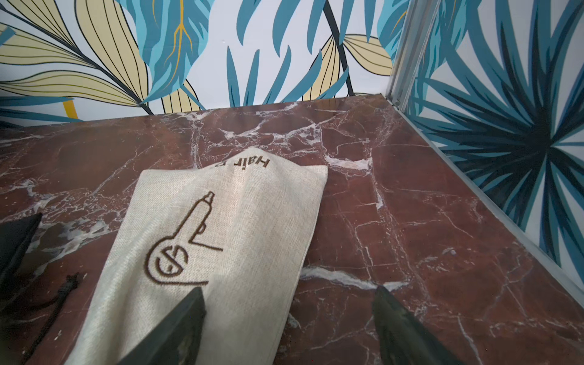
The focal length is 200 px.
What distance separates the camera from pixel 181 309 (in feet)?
0.26

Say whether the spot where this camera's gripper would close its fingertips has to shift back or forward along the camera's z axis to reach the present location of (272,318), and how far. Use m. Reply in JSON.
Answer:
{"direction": "forward", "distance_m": 0.021}

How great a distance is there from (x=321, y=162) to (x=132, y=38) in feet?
1.26

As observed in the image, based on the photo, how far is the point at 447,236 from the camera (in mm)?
205

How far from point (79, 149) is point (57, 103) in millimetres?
154

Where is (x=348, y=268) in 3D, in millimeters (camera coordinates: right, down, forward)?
(57, 76, 188)

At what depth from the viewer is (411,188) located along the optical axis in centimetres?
24.9

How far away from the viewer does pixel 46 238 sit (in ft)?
0.74

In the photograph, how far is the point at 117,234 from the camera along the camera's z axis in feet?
0.58

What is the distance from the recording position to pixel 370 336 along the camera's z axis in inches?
6.04

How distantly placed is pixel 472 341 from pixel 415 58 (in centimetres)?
42.7

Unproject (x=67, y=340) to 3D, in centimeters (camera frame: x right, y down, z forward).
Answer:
(-17.3, 11.8, 16.1)

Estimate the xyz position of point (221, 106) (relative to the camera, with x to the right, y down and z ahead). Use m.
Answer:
(-0.143, -0.148, 0.448)

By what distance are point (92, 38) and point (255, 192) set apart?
43.7 centimetres

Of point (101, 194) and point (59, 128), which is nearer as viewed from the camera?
point (101, 194)

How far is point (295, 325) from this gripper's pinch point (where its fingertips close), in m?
0.09

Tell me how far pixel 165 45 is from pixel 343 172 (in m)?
0.38

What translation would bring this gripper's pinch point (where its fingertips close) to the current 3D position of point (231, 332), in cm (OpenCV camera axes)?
(-2.7, 1.7, 0.2)

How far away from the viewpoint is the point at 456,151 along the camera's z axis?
339mm

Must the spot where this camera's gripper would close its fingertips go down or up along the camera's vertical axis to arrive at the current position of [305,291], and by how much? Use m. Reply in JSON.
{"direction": "down", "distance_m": 0.039}

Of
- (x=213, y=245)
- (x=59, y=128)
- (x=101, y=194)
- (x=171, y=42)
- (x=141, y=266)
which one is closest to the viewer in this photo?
(x=141, y=266)

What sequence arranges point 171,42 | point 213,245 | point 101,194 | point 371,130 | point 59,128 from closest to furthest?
point 213,245 < point 101,194 < point 371,130 < point 171,42 < point 59,128

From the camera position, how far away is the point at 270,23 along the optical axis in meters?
0.37

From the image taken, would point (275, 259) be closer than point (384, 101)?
Yes

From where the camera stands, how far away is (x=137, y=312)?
0.10 metres

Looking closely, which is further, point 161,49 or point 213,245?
point 161,49

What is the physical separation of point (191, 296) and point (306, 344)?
11.0 centimetres
